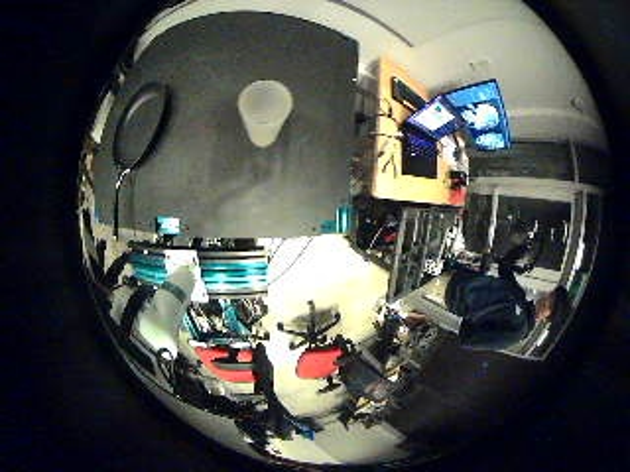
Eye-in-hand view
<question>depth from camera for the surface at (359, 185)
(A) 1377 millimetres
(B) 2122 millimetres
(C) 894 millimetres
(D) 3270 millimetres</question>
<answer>A</answer>
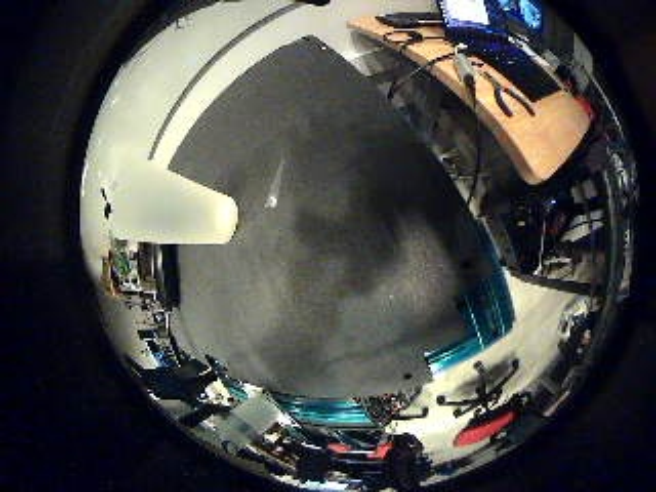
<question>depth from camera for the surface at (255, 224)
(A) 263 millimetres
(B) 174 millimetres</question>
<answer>B</answer>
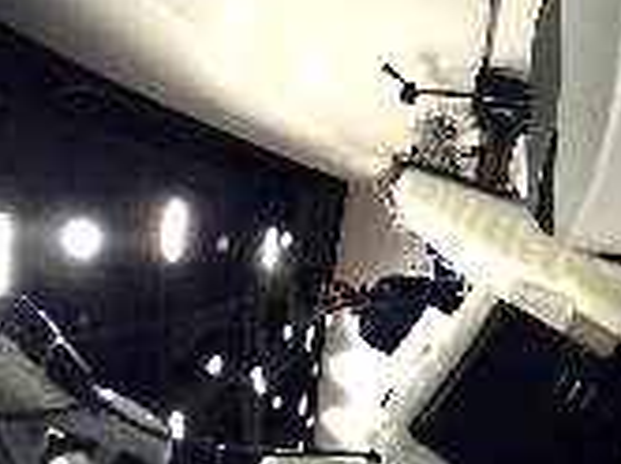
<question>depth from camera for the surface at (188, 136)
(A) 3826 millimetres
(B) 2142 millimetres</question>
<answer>A</answer>
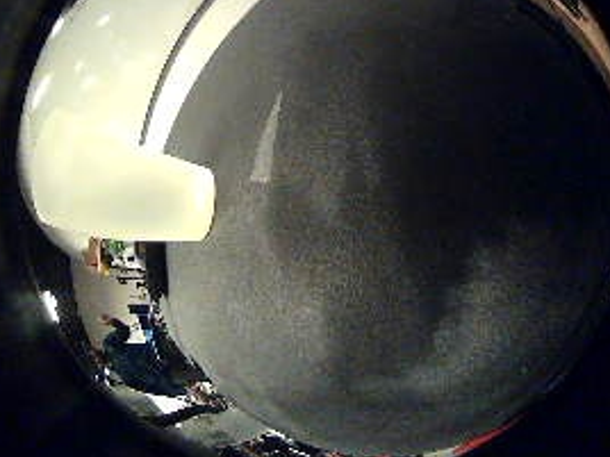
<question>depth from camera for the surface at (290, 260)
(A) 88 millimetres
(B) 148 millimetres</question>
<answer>A</answer>
